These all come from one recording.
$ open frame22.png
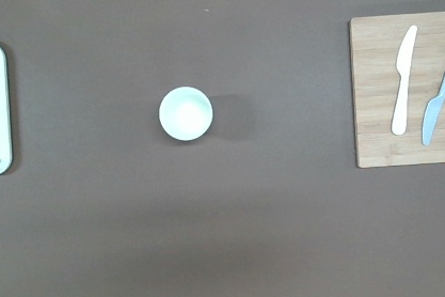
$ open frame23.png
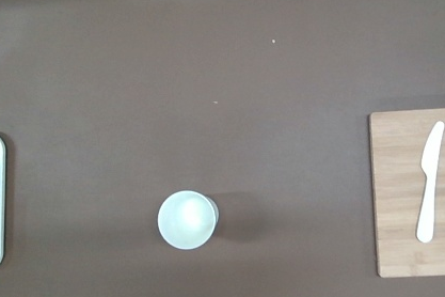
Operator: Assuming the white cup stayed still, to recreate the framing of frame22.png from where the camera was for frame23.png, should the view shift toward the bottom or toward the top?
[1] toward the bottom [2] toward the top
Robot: [1] toward the bottom
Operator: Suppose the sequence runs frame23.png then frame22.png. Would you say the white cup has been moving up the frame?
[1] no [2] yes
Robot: [2] yes
